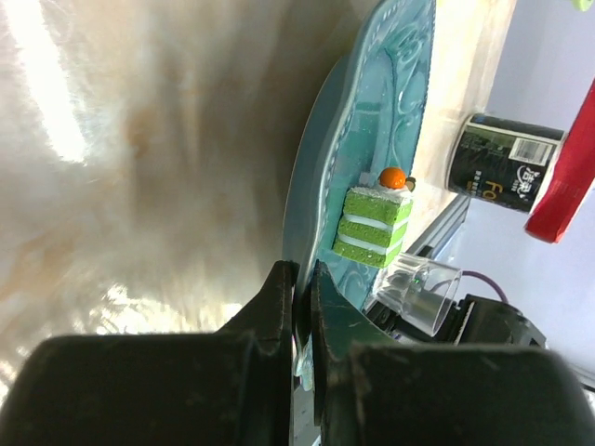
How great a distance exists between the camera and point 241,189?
6.23 inches

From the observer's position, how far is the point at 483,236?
0.667 meters

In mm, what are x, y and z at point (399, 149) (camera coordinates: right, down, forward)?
(67, -51, 249)

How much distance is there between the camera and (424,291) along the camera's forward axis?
32.1 centimetres

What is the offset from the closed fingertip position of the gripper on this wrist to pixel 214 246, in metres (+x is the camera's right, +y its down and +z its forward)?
(-0.039, -0.009, 0.008)

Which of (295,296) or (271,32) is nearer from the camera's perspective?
(295,296)

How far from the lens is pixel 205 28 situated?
117 mm

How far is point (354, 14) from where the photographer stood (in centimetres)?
18.1

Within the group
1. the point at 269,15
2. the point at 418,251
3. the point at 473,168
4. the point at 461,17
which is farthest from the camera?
the point at 418,251

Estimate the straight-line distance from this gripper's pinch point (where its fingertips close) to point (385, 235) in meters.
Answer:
0.048

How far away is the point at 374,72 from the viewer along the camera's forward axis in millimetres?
182

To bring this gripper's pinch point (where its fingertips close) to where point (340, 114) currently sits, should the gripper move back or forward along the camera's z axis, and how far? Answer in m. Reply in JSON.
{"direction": "back", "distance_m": 0.048}

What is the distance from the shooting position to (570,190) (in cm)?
39.6

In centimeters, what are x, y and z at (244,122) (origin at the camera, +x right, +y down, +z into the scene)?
(-2.3, -4.1, 14.6)

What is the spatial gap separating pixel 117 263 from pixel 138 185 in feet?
0.090

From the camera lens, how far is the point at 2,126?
0.275 ft

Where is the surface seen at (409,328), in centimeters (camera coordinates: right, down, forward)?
(12.0, 11.8, 40.6)

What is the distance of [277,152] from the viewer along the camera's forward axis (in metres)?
0.170

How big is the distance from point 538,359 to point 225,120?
5.02 inches

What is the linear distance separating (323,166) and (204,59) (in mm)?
59

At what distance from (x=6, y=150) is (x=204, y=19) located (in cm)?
6.9

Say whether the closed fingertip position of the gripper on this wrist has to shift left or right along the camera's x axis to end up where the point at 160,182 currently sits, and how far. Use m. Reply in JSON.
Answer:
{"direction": "left", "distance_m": 0.049}

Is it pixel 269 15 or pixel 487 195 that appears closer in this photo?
pixel 269 15

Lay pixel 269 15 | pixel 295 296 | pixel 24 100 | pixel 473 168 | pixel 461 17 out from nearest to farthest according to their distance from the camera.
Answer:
pixel 24 100
pixel 295 296
pixel 269 15
pixel 461 17
pixel 473 168

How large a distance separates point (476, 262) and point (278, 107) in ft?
2.139

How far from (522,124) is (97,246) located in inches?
18.17

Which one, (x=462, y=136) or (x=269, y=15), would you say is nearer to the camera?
(x=269, y=15)
